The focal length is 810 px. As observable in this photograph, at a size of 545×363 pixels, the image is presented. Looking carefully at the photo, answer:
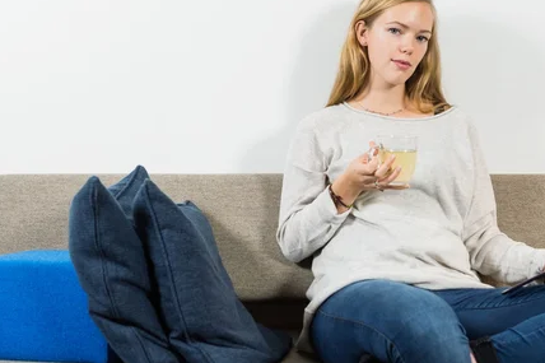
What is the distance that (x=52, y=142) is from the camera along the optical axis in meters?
2.40

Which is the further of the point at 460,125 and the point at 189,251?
the point at 460,125

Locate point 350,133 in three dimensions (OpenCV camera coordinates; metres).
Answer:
(0.20, -0.12, 2.06)

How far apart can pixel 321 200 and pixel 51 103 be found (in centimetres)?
96

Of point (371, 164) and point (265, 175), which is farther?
point (265, 175)

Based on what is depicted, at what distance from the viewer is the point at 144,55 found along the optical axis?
240 centimetres

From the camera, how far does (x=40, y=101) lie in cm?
240

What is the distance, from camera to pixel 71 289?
1825 millimetres

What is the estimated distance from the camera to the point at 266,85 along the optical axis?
7.90 feet

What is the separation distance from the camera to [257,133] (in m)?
2.41

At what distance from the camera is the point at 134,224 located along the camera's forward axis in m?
1.76

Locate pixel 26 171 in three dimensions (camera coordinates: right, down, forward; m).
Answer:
(-0.72, -0.03, 2.40)

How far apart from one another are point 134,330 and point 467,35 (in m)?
1.39

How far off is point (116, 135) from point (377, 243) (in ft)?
2.98

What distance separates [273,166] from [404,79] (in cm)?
52

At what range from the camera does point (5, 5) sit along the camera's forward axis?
240 cm

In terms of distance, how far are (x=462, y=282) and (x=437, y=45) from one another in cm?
67

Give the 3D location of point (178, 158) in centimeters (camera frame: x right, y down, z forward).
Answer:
(-28, -7, 240)

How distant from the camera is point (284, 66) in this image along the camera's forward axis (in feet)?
7.91

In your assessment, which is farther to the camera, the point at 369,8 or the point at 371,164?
the point at 369,8

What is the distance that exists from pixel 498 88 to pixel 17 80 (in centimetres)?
144
